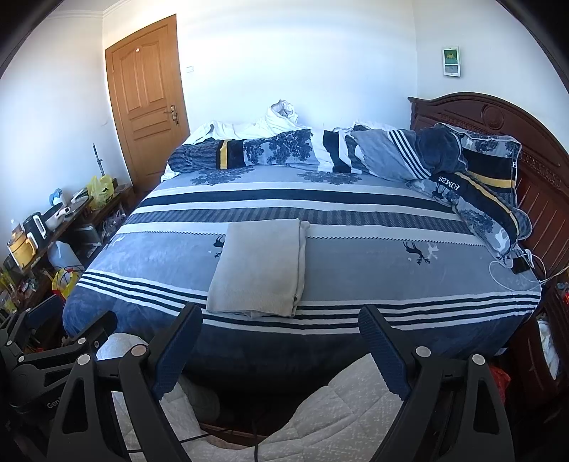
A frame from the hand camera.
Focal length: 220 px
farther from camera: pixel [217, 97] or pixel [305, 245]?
pixel [217, 97]

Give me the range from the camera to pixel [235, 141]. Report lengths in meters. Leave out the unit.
1.20

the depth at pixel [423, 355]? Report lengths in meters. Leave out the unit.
0.07

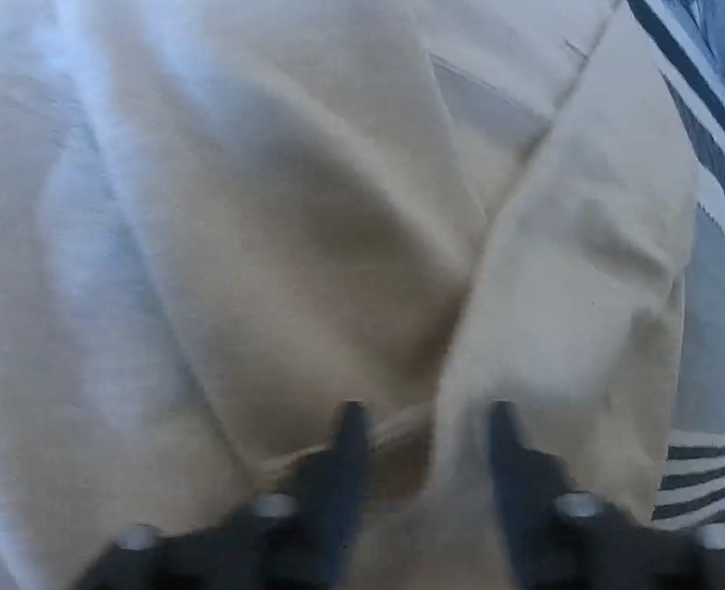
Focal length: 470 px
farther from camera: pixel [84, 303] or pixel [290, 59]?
pixel [290, 59]

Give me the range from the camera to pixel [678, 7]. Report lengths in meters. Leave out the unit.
0.58

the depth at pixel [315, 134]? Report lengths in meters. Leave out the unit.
0.16

